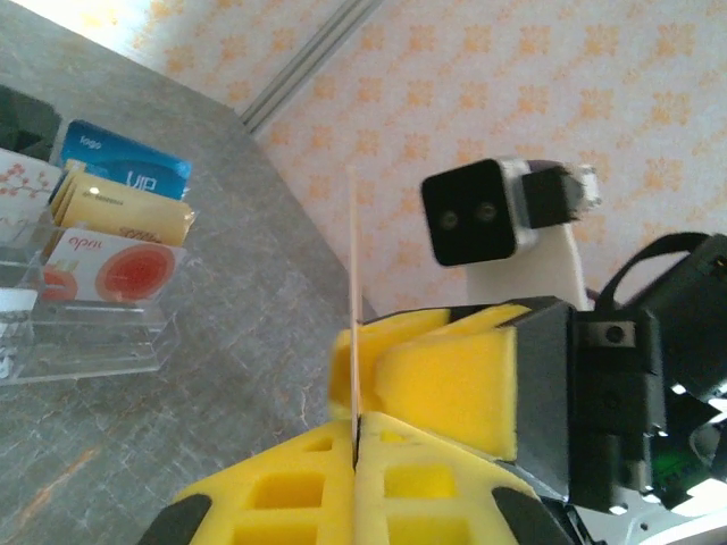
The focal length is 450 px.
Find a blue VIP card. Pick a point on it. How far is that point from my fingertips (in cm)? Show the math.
Where the fingertips would meet: at (363, 438), depth ≈ 9.4 cm
Blue VIP card: at (115, 158), depth ≈ 28.4 cm
Ahead = object depth - fingertip depth = 28.4 - 9.4 = 19.0 cm
Right of the fingertips ≈ -15.7 cm
Down from the fingertips ≈ -10.9 cm
Distance = √(ahead² + right² + down²) = √(19.0² + (-15.7)² + (-10.9)²) = 26.9 cm
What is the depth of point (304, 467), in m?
0.07
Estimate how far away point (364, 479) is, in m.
0.07
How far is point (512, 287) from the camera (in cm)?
19.2
